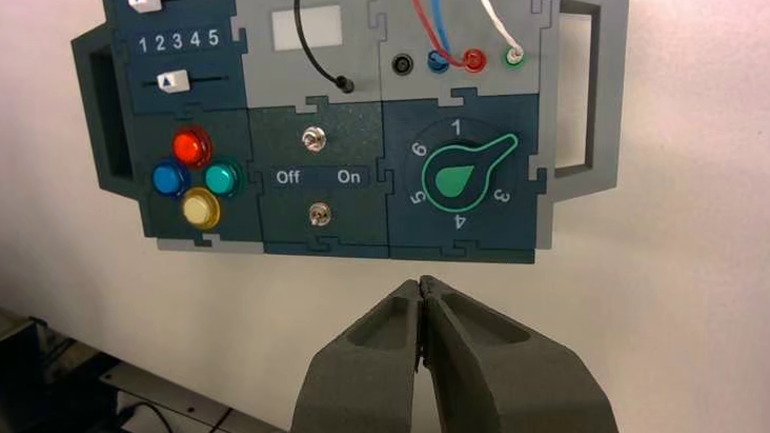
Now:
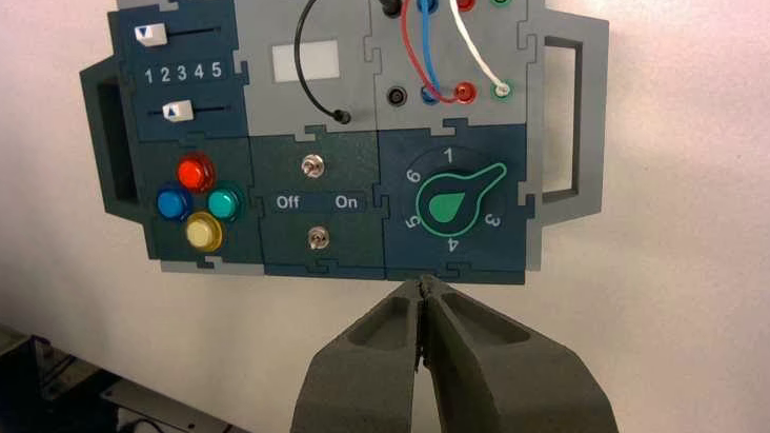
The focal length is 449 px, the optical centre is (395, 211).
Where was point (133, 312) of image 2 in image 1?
[130, 293]
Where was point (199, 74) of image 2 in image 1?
[195, 42]
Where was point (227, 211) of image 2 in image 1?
[225, 186]
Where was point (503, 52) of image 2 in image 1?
[515, 16]
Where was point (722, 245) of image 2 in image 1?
[739, 226]
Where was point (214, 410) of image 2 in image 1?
[213, 393]
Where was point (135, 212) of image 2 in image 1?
[130, 188]
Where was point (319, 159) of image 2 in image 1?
[320, 132]
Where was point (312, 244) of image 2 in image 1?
[313, 221]
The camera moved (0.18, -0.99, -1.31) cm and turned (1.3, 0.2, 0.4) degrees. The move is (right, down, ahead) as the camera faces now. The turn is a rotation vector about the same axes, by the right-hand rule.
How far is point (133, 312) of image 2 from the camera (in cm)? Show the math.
Same point in image 1: (130, 293)
Lens distortion: small
With the camera's turn undone = (130, 293) rotated by (-1.3, -0.2, -0.4) degrees = (127, 306)
Disparity in x = 127 - 133 = -6 px, too small to triangulate
Estimated depth ≈ 50.9 cm
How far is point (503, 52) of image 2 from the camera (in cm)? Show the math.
Same point in image 1: (515, 16)
Lens distortion: small
With the camera's turn undone = (515, 16) rotated by (-1.3, -0.2, -0.4) degrees = (511, 27)
Disparity in y = 27 - 52 = -25 px
Pixels from centre = 27 - 211 = -184 px
Depth = (focal length · move down - pixels from centre · move ahead) / disparity = (449 · (-0.99) - (-184) · (-1.31)) / (-25) = (-444.51 - 241.04) / (-25) = -685.55 / (-25) = 27.4 cm
